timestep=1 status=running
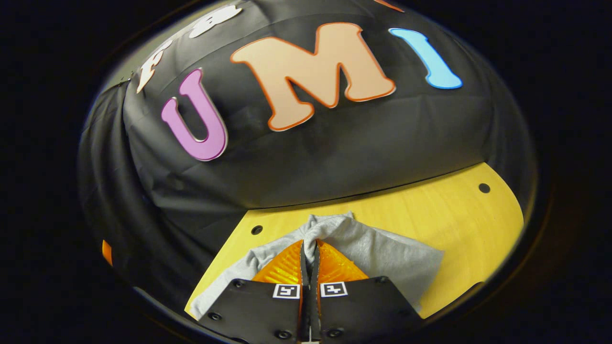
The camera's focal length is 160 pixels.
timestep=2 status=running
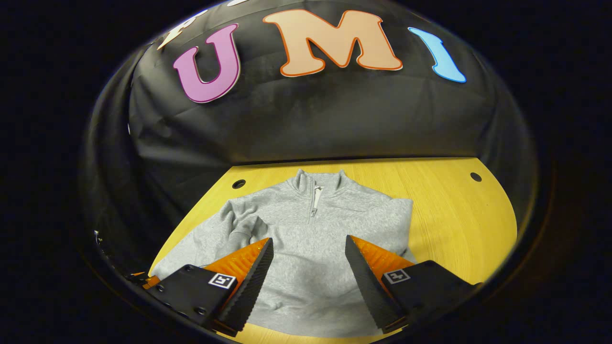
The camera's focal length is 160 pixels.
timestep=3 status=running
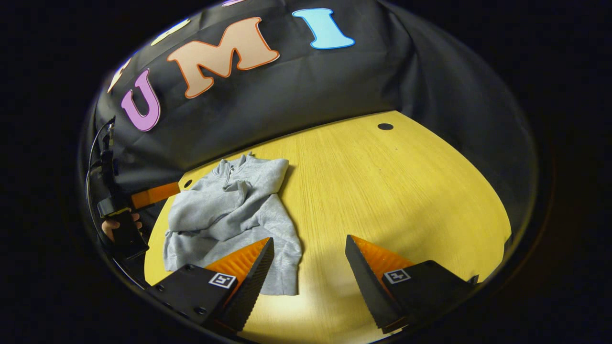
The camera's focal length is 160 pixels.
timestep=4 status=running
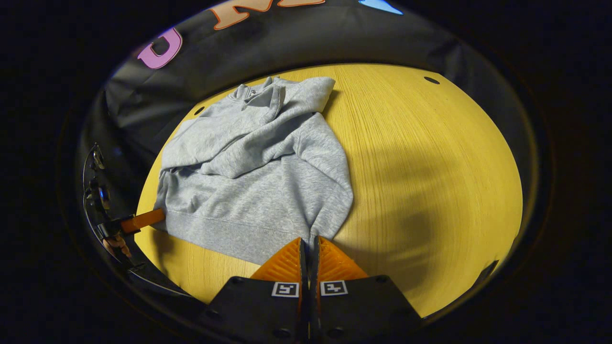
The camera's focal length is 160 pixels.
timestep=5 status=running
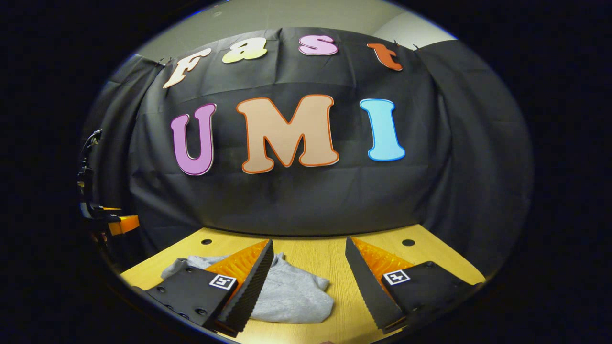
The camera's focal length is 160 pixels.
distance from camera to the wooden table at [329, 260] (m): 0.44
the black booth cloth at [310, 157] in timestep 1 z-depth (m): 0.44
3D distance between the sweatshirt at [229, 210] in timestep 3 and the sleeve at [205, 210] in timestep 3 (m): 0.09
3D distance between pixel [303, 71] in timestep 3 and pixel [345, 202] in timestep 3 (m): 0.50
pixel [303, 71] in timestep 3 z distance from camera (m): 0.42
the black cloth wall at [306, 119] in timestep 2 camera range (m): 0.43
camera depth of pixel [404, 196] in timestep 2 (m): 0.32
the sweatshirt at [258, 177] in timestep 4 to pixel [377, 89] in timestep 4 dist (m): 0.31
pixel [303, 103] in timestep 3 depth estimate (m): 0.50
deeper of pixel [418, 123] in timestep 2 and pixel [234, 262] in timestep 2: pixel [418, 123] in timestep 2
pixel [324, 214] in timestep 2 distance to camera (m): 0.34
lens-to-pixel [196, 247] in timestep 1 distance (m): 0.66
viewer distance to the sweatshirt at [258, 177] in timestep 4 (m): 0.20
